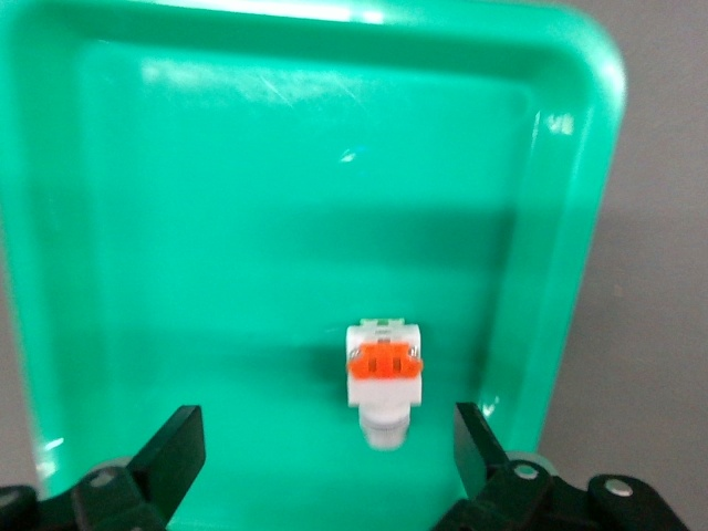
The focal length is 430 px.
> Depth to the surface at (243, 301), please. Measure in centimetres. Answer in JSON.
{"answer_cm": 23.0}
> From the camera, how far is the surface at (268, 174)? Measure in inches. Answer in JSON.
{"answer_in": 8.2}
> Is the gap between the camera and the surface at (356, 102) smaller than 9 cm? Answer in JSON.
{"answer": false}
